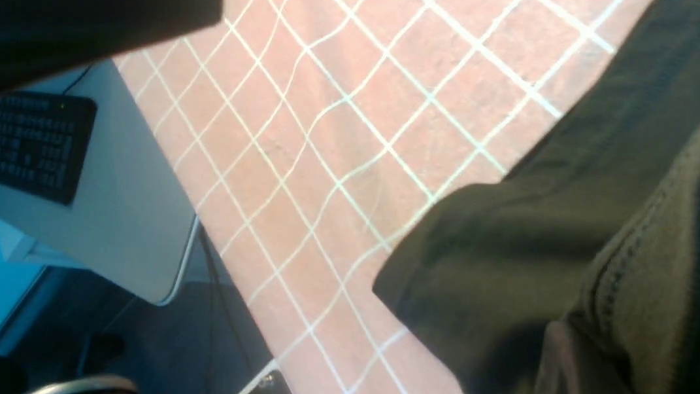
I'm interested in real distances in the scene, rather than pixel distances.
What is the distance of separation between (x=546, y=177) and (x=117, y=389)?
9.02 inches

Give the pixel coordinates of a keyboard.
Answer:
(24, 141)

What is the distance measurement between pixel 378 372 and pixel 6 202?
2.644 feet

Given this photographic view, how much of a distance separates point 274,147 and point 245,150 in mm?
30

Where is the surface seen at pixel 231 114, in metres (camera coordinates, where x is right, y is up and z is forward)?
(-0.090, 0.063, 0.462)

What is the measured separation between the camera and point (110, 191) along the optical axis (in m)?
0.765

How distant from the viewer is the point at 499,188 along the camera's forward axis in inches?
11.48

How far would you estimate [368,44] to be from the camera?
15.45 inches

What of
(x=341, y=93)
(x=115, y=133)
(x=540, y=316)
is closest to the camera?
(x=540, y=316)

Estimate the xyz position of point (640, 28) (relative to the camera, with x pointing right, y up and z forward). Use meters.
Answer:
(0.141, 0.082, 0.283)

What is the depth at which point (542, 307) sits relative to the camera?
0.251 metres

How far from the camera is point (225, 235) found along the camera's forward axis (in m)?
0.435

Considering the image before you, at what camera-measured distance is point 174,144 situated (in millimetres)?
497

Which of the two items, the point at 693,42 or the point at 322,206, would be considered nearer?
the point at 693,42

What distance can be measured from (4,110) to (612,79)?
99.6 cm

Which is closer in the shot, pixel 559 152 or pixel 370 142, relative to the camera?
pixel 559 152

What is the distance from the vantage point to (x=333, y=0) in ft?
1.382

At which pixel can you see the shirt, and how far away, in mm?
[546,226], 266 mm

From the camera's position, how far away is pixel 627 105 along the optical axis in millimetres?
277
